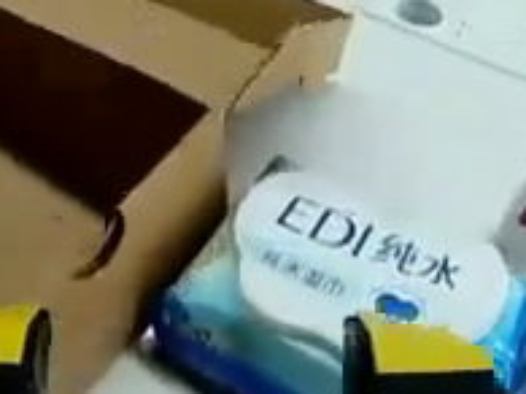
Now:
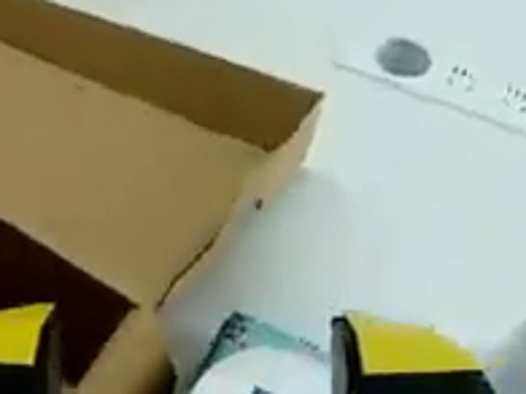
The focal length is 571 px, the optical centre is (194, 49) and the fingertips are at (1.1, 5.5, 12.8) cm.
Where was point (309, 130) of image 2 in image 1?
[339, 41]
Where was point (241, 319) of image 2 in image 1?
[283, 161]
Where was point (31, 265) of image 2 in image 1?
[117, 88]
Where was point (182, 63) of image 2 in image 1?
out of view
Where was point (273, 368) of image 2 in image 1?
[310, 185]
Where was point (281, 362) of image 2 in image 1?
[317, 182]
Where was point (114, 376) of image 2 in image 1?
[177, 180]
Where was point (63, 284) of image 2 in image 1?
[144, 99]
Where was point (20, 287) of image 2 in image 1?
[103, 116]
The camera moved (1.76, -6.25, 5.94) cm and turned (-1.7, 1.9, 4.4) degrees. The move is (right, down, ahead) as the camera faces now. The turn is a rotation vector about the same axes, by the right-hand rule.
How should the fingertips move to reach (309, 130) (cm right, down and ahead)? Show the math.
In image 1: (339, 41)
Lens distortion: small
Without the rotation = (339, 41) rotated by (1.7, -1.9, -4.4) degrees = (317, 14)
Shift in y = 14 - 130 = -116 px
Pixels from centre = 14 - 49 = -35 px
Depth = (focal length * move down - pixels from centre * move ahead) / shift = (571 * (-6.25) - (-35) * 5.94) / (-116) = (-3568.75 - (-207.9)) / (-116) = -3360.85 / (-116) = 29.0 cm
Right of the camera ~ 6.0 cm
Down from the camera ~ 4.2 cm
Offset = (right, down, depth) - fingertips = (6.0, 4.2, 29.0) - (1.1, 5.5, 12.8) = (4.9, -1.3, 16.2) cm
Between the fingers? no
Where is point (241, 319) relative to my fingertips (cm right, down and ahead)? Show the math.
In image 1: (283, 161)
Lens distortion: too large to triangulate
Depth by eye ~ 19.9 cm
Right of the camera ~ 1.8 cm
Down from the camera ~ 10.3 cm
Offset = (right, down, depth) - fingertips = (1.8, 10.3, 19.9) - (1.1, 5.5, 12.8) = (0.7, 4.8, 7.1) cm
Between the fingers? no
